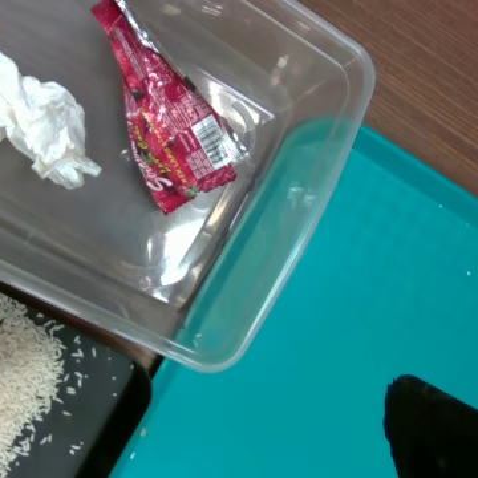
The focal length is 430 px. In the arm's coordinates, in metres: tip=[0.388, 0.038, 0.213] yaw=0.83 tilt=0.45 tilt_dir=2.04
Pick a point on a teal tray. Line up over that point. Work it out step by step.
Teal tray: pixel (429, 294)
Spot straight below the gripper: (127, 275)
Gap right in the image ~ 0.245 m
Gap up in the image ~ -0.017 m
Image right, in the arm's axes = (cos(yaw), sin(yaw)) = (cos(0.83), sin(0.83)) = (0.675, 0.738)
Image up, in the arm's axes = (-sin(yaw), cos(yaw)) = (-0.738, 0.675)
Move = gap right * image right + gap up * image up = 0.245 * (0.675, 0.738) + (-0.017) * (-0.738, 0.675) = (0.178, 0.169) m
Goal = tip + move = (0.388, 0.038) + (0.178, 0.169) = (0.566, 0.207) m
Distance to move = sqrt(0.178**2 + 0.169**2) = 0.245 m
Lined up before the move (within 0.02 m)? 0.245 >= 0.02, so no
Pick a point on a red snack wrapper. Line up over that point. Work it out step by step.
Red snack wrapper: pixel (185, 150)
Spot straight below the gripper: (127, 275)
Gap right in the image ~ 0.035 m
Gap up in the image ~ 0.086 m
Image right, in the arm's axes = (cos(yaw), sin(yaw)) = (cos(0.83), sin(0.83)) = (0.675, 0.738)
Image up, in the arm's axes = (-sin(yaw), cos(yaw)) = (-0.738, 0.675)
Move = gap right * image right + gap up * image up = 0.035 * (0.675, 0.738) + 0.086 * (-0.738, 0.675) = (-0.040, 0.084) m
Goal = tip + move = (0.388, 0.038) + (-0.040, 0.084) = (0.348, 0.122) m
Distance to move = sqrt((-0.040)**2 + 0.084**2) = 0.093 m
Lined up before the move (within 0.02 m)? 0.093 >= 0.02, so no
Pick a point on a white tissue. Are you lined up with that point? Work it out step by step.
White tissue: pixel (1, 105)
Spot straight below the gripper: (127, 275)
Gap right in the image ~ -0.074 m
Gap up in the image ~ 0.103 m
Image right, in the arm's axes = (cos(yaw), sin(yaw)) = (cos(0.83), sin(0.83)) = (0.675, 0.738)
Image up, in the arm's axes = (-sin(yaw), cos(yaw)) = (-0.738, 0.675)
Move = gap right * image right + gap up * image up = -0.074 * (0.675, 0.738) + 0.103 * (-0.738, 0.675) = (-0.126, 0.015) m
Goal = tip + move = (0.388, 0.038) + (-0.126, 0.015) = (0.262, 0.053) m
Distance to move = sqrt((-0.126)**2 + 0.015**2) = 0.127 m
Lined up (within 0.02 m)? 0.127 >= 0.02, so no
